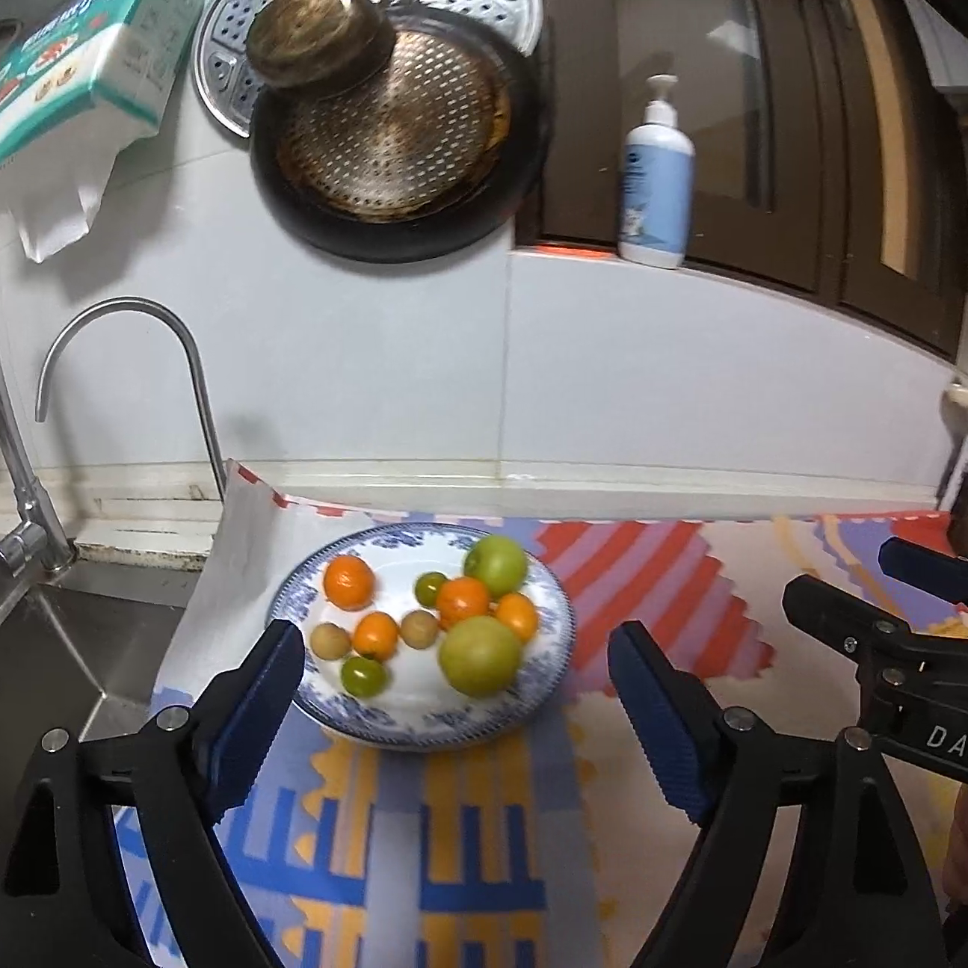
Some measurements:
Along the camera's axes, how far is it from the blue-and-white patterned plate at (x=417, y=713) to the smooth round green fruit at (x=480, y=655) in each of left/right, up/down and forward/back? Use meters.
right: 0.037 / up: 0.038 / back: 0.001
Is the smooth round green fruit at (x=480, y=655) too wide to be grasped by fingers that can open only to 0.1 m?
no
